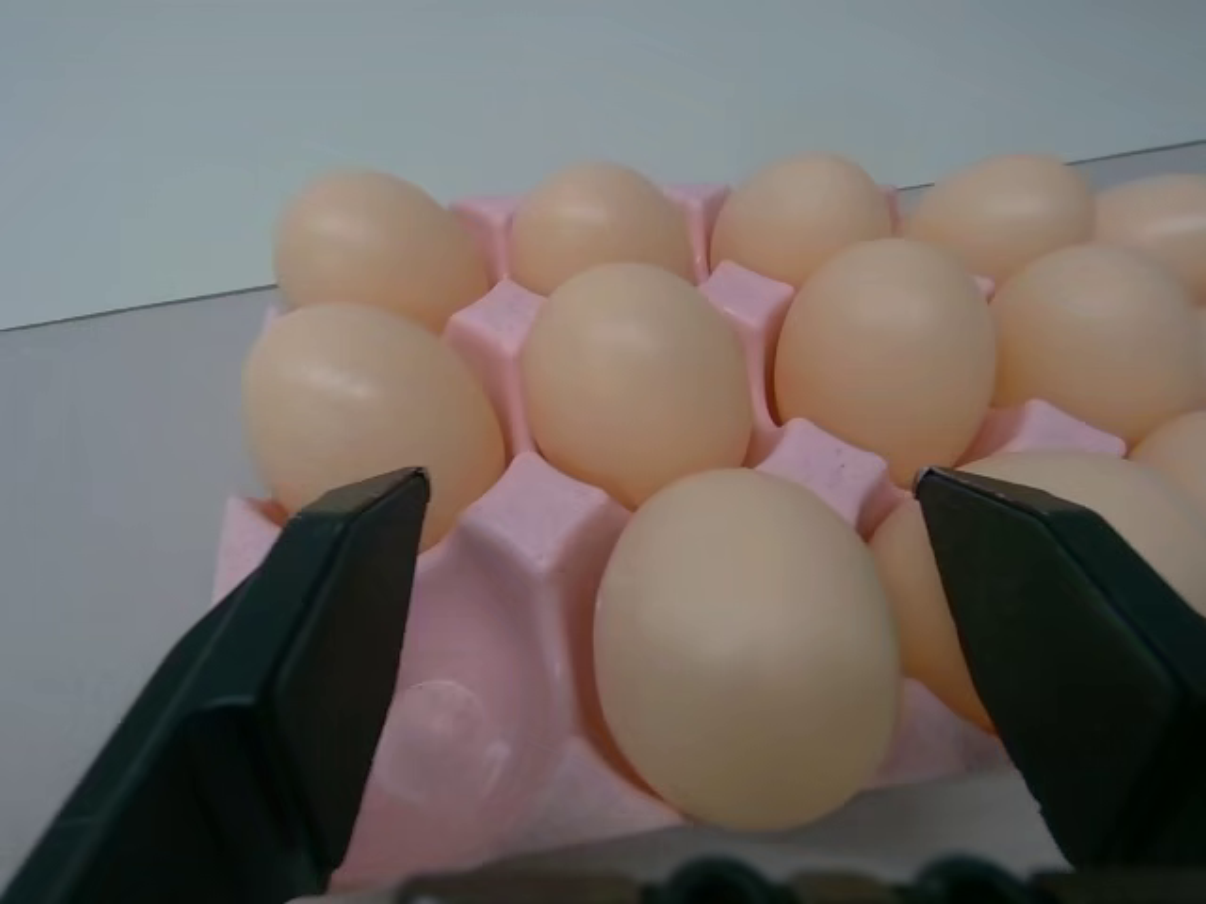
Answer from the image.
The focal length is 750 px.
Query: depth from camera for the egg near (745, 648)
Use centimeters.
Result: 8.4 cm.
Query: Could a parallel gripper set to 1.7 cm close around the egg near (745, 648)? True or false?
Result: False.
